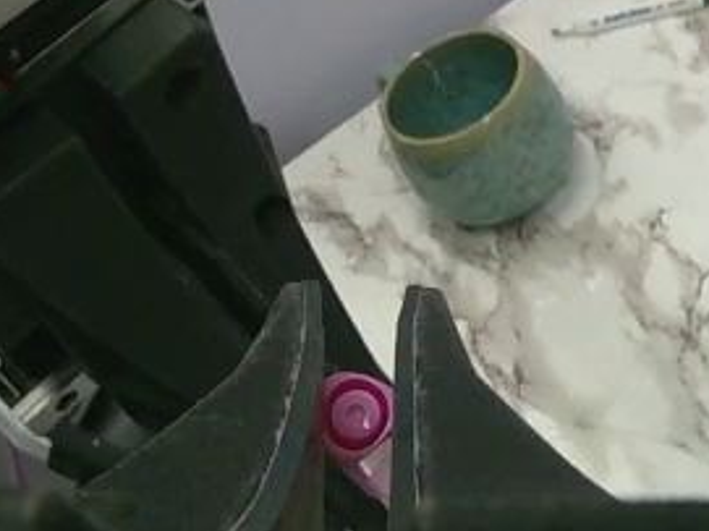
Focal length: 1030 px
Is the spot at x=113, y=137 farther from the camera than the spot at x=595, y=422, or is it the other way around?
the spot at x=595, y=422
checking depth order, the spot at x=226, y=516 or the spot at x=548, y=393 nearer the camera?
the spot at x=226, y=516
Please estimate how far the spot at x=498, y=168 lies from the spot at x=113, y=137.
about 16.3 inches
What distance separates the spot at x=647, y=328 from the camera?
about 20.2 inches
I'd like the distance from the camera to the spot at x=498, y=168.
about 22.3 inches
Report the point-to-point distance between the spot at x=226, y=516 and the spot at x=595, y=422.
about 17.6 inches
